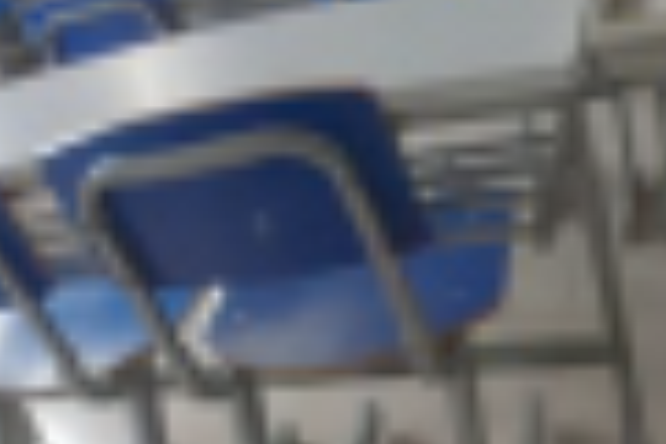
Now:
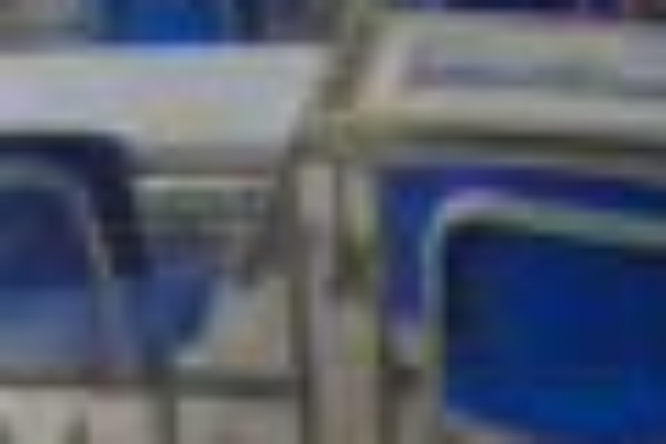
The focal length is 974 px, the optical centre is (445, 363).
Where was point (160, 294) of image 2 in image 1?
[445, 263]
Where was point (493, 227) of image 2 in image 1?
out of view
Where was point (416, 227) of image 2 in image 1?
out of view
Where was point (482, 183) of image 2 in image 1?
out of view
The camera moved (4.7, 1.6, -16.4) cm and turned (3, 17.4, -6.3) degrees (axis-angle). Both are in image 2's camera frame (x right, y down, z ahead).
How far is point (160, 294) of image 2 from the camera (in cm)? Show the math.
In image 1: (445, 263)
Lens distortion: too large to triangulate
Estimated depth: about 131.0 cm
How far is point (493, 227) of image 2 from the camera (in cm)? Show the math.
In image 1: out of view, so can't triangulate
Estimated depth: about 89.0 cm
